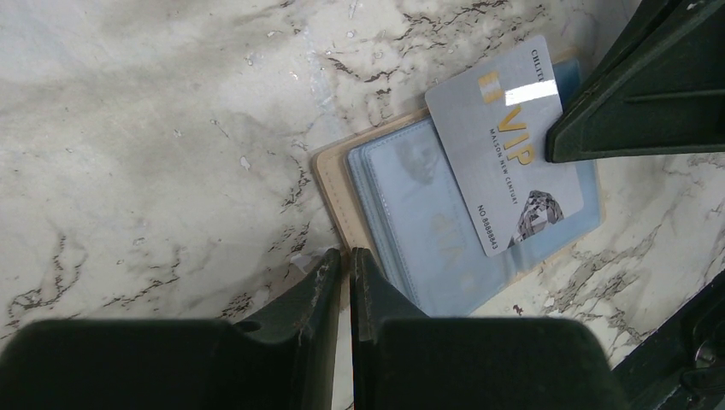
Of point [682, 207] and point [453, 131], the lower depth value goes to point [453, 131].
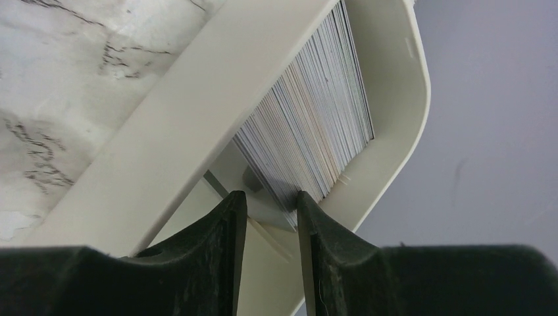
Of point [541, 227] and point [196, 145], the lower depth value goes to point [196, 145].
